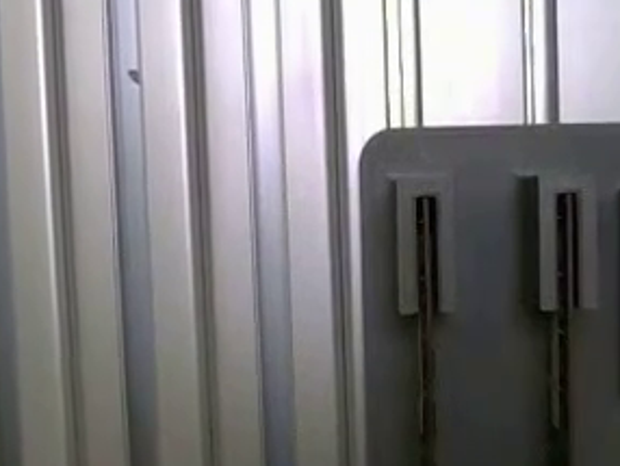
Depth estimate for pixel (254, 272), please. Report lengths in cm. Tell me briefly.
Answer: 24.8 cm or so.
distance from camera to the ram @ (421, 451) in cm? Tell me briefly.
Answer: It's roughly 23.9 cm from the lens.
Let me know the depth of pixel (425, 109). Report lengths in cm. Tell me briefly.
Answer: Roughly 24.3 cm.
